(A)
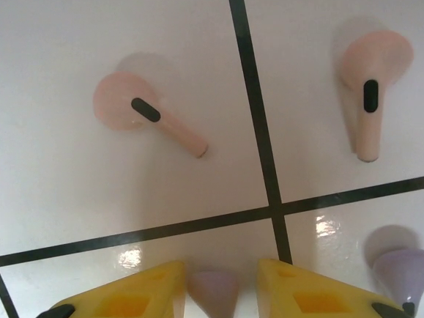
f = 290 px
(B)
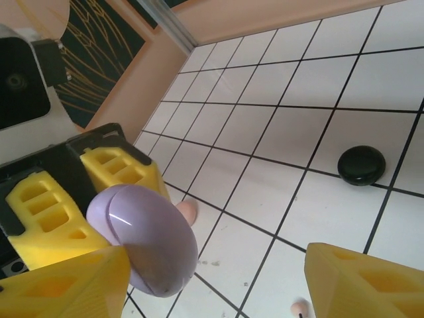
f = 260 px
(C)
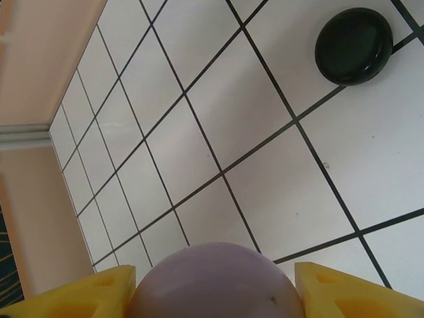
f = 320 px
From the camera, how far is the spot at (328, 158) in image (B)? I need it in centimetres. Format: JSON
{"result_cm": 34.2}

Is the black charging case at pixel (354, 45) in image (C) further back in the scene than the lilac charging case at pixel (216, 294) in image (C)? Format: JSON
{"result": true}

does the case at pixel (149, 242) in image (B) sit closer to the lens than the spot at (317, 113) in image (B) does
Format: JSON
{"result": true}

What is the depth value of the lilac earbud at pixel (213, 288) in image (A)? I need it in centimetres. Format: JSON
{"result_cm": 8.7}

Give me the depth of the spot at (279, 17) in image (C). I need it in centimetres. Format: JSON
{"result_cm": 26.2}

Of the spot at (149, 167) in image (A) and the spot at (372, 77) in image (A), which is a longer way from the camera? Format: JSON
{"result": "spot at (149, 167) in image (A)"}

